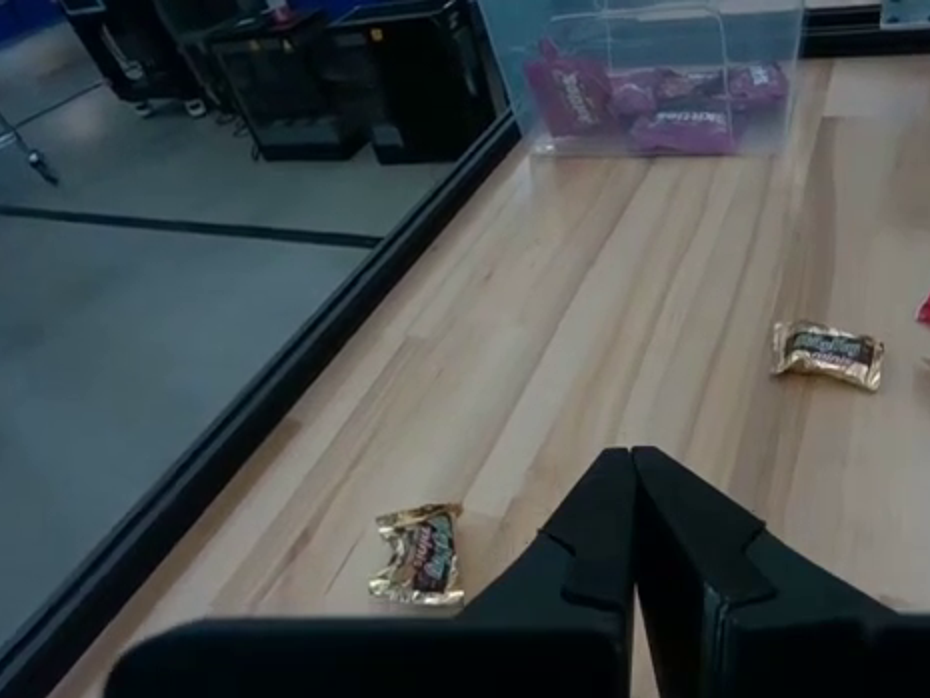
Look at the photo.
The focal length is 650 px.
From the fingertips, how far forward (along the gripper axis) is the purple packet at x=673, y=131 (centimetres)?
42.4 centimeters
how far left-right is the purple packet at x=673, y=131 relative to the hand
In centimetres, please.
Right 7.1 centimeters
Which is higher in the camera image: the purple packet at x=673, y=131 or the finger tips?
The purple packet at x=673, y=131
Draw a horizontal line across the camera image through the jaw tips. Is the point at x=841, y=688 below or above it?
Below
